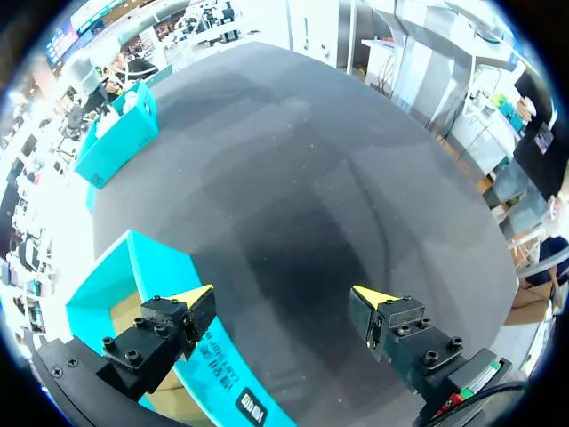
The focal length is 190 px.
point [288, 326] range from camera ... 9.6 inches
lens-to-point [177, 87] distance ... 22.8 inches
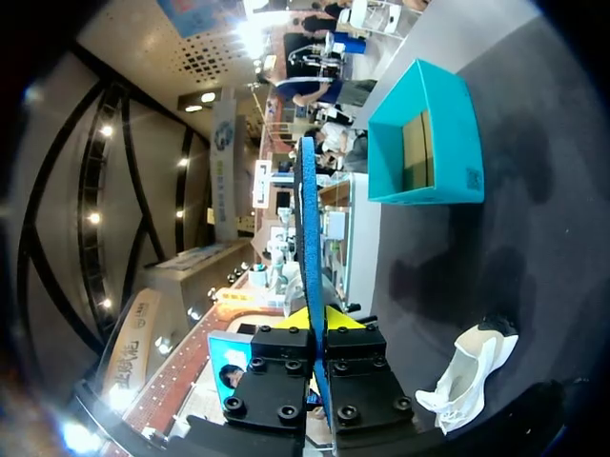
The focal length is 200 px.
point [341, 220] range from camera ... 57.3 inches
lens-to-point [176, 308] distance ... 149.4 inches
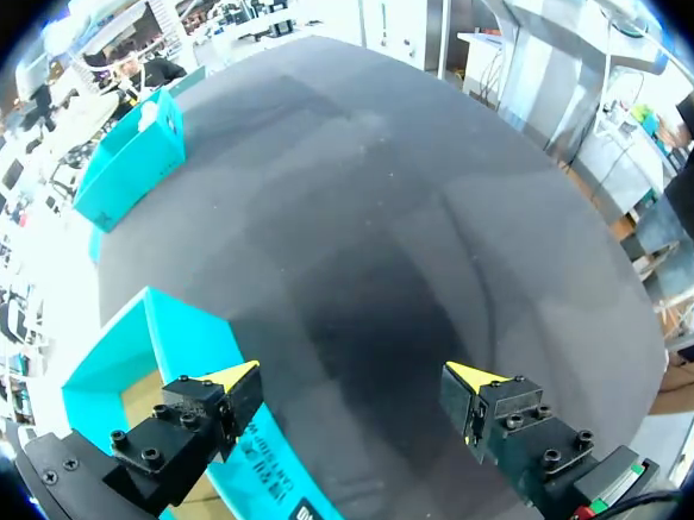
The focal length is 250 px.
point [450, 98] range from camera ... 17.8 inches
lens-to-point [368, 456] distance ... 8.5 inches
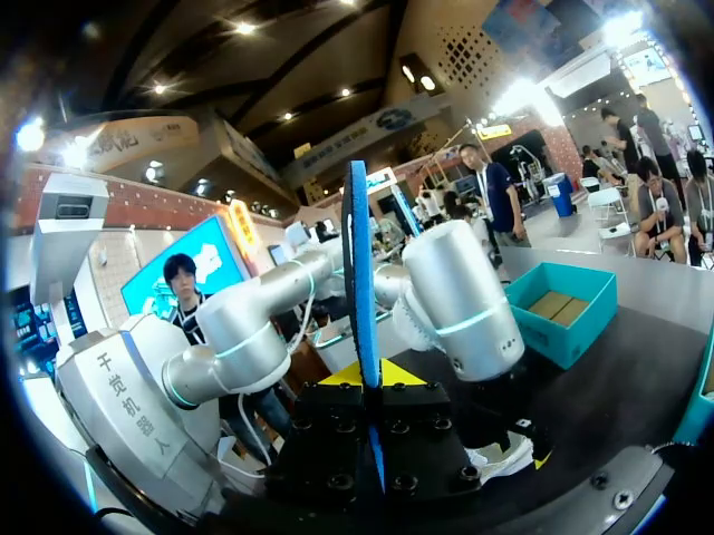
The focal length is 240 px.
point [354, 430] range from camera ... 2.7 inches
lens-to-point [460, 341] distance ... 9.8 inches
